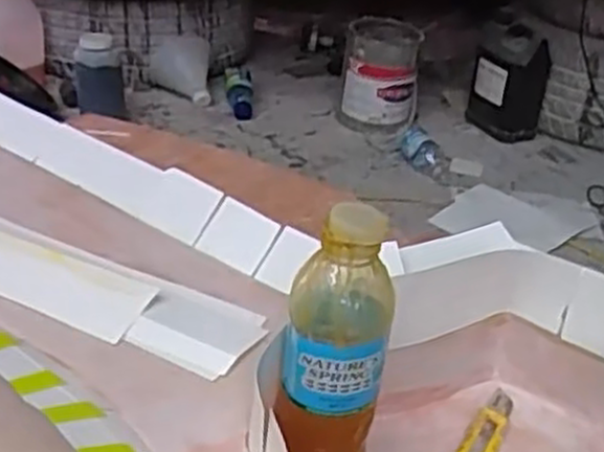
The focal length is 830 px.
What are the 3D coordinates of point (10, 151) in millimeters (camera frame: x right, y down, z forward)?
(-267, -68, 782)

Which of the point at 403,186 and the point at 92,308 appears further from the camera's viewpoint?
the point at 403,186

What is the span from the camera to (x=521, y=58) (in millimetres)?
1805

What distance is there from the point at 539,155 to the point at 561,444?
137.5cm

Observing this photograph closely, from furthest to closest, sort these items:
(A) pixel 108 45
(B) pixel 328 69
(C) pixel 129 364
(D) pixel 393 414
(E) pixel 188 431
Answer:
(B) pixel 328 69, (A) pixel 108 45, (D) pixel 393 414, (C) pixel 129 364, (E) pixel 188 431

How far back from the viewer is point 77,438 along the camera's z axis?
43.9cm

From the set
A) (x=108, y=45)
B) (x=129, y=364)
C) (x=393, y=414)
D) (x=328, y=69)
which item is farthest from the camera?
(x=328, y=69)

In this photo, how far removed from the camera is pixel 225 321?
57.2 centimetres

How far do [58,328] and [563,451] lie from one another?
14.74 inches

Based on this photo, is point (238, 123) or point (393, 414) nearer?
point (393, 414)

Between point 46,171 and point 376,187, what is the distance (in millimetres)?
998

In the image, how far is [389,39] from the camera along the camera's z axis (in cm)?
181.2

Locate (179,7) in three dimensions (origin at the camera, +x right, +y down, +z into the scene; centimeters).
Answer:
(-27.8, -49.5, 194.7)

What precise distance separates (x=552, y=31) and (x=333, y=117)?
519 mm

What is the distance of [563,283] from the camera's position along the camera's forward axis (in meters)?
0.597

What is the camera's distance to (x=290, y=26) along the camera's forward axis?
7.935ft

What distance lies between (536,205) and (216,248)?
3.493ft

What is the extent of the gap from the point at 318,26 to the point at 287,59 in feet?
0.657

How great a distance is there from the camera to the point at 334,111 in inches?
75.62

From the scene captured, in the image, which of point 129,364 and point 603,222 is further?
point 603,222

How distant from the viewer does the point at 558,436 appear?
2.013 feet

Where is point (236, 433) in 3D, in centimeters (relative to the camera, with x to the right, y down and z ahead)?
(-3.9, 12.3, 48.7)

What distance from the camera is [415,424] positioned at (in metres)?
0.619
